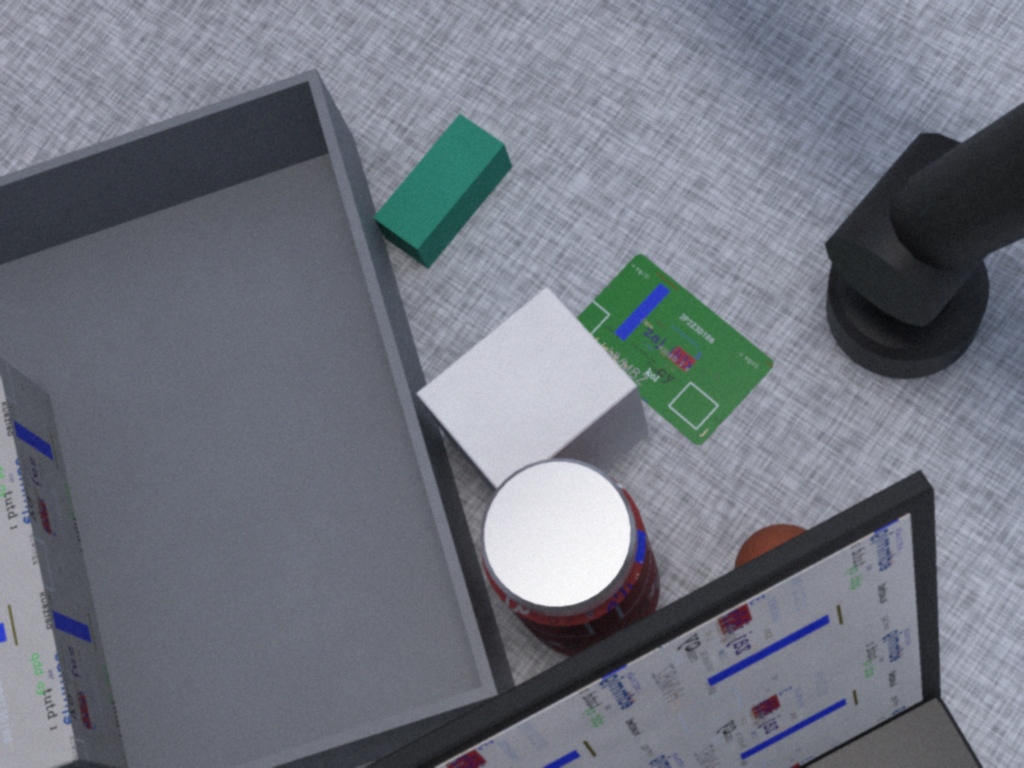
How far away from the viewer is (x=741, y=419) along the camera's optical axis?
29.64 inches

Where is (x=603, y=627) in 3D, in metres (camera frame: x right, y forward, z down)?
(0.037, 0.657, 0.098)

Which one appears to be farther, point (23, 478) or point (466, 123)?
point (466, 123)

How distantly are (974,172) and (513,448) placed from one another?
226mm

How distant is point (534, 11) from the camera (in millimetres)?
830

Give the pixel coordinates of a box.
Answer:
(536, 396)

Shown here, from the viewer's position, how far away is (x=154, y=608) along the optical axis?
76.4 centimetres

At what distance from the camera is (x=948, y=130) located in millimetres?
779

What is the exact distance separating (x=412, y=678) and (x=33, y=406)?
22.2 centimetres

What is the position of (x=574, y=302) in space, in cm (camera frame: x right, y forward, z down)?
(3.0, 78.1, -3.9)

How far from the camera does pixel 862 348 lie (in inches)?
28.52

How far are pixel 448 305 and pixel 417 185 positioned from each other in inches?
2.34

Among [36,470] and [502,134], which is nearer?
[36,470]

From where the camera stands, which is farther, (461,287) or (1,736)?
(461,287)

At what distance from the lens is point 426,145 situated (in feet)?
2.681

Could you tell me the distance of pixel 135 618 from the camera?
0.764 m

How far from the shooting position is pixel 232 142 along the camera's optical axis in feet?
2.571

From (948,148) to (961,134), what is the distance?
13.9 centimetres

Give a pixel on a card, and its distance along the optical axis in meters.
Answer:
(674, 348), 0.767 meters
